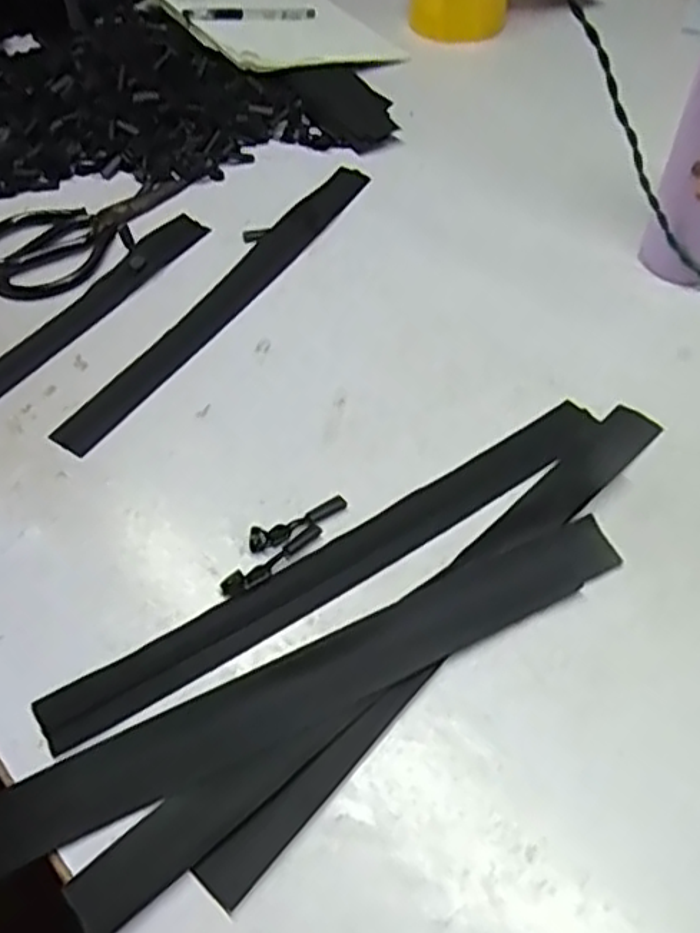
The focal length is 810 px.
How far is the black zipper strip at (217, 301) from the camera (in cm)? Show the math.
Edges: (67, 450), (356, 170)
True size ≈ 29.5 cm
Size in the image = √((356 − 67)² + (450 − 170)²) = 402 px
Distance = focal length × true size ÷ size in the image = 810 × 29.5 ÷ 402 = 59.4 cm
